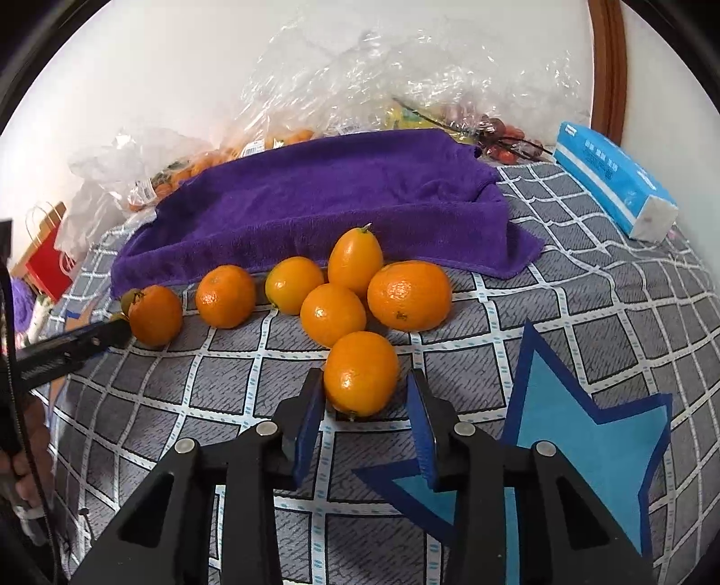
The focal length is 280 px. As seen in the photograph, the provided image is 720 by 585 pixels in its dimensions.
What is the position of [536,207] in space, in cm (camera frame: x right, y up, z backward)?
(15.9, 9.2, -21.0)

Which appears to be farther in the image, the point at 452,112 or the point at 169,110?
the point at 169,110

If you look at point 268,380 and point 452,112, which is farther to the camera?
point 452,112

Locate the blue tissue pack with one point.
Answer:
(616, 181)

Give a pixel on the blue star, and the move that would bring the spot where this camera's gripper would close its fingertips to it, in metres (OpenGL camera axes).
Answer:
(580,445), offset (0.096, -0.026, 0.044)

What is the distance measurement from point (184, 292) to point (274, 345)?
108 millimetres

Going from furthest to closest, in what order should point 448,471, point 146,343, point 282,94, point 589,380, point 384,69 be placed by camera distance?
point 282,94, point 384,69, point 146,343, point 589,380, point 448,471

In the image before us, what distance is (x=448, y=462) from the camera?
64mm

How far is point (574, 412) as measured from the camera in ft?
0.317

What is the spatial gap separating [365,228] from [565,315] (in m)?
0.120

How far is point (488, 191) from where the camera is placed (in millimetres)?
174

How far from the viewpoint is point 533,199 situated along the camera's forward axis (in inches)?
8.61

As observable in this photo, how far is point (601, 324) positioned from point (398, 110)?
1.129ft

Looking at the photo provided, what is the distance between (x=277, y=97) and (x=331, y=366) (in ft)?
1.404

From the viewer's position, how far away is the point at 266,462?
0.202ft

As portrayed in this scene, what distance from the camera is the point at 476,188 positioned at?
18.5 centimetres

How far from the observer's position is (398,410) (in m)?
0.117

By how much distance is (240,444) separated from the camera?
0.064 metres

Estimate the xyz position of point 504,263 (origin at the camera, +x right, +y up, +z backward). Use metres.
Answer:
(0.085, 0.026, -0.154)
